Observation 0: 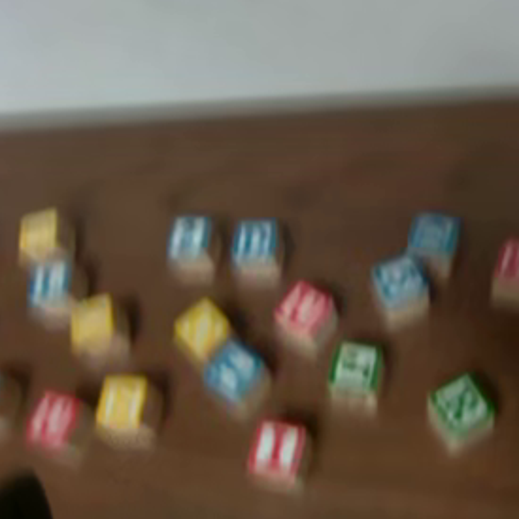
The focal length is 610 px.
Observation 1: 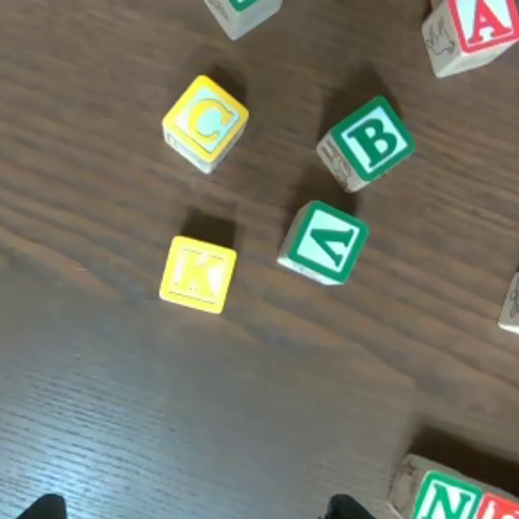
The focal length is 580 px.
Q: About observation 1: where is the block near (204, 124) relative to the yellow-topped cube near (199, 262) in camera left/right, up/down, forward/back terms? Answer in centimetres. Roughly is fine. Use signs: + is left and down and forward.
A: +0, -6, +0
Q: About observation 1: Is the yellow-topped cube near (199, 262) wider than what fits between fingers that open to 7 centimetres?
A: Nope
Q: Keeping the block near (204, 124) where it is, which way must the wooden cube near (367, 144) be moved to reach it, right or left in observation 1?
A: left
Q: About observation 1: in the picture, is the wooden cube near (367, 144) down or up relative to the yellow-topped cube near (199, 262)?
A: up
